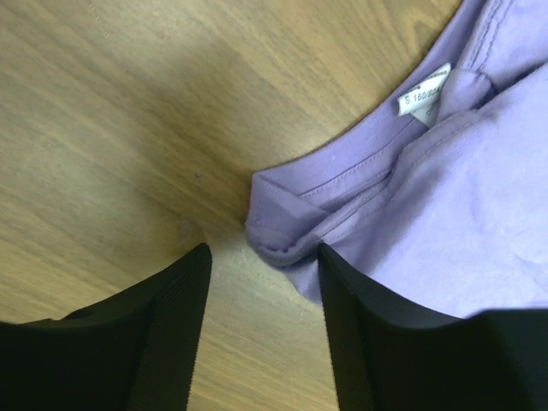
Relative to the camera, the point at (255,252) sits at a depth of 15.3cm.
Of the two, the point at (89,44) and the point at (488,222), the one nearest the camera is the point at (89,44).
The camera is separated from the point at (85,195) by 13.2cm.
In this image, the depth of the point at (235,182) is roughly 14.4cm.
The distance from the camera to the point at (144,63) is 12.0cm.
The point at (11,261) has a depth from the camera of 13.4cm.
